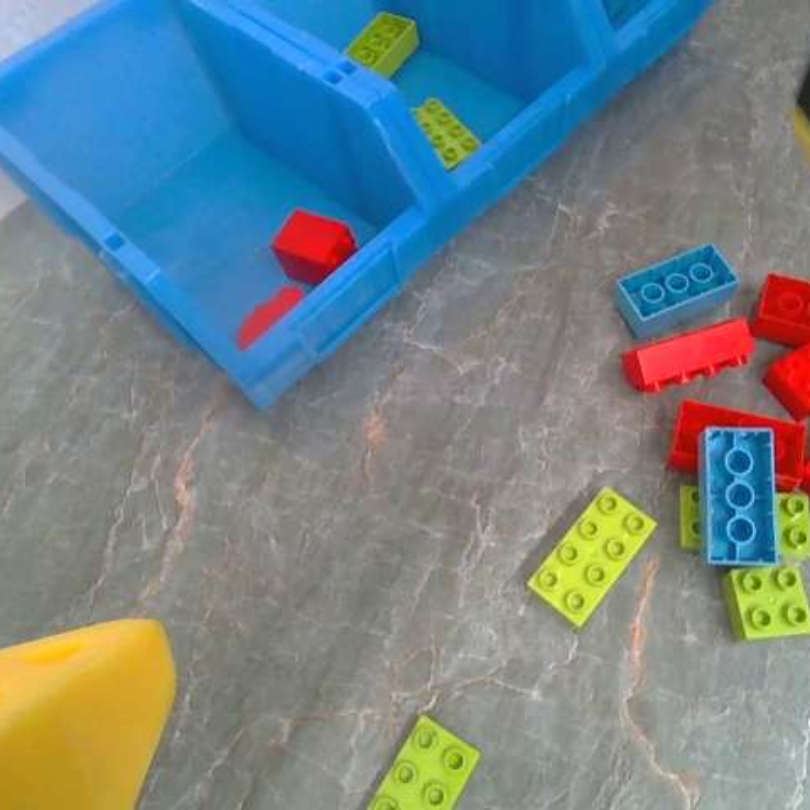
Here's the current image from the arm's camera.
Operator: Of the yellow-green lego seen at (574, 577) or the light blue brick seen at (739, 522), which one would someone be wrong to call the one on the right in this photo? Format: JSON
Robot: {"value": "the yellow-green lego"}
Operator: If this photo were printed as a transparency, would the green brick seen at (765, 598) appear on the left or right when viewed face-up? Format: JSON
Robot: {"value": "right"}
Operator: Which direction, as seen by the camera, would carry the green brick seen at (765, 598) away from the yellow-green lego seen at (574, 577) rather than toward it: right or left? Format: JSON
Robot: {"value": "right"}
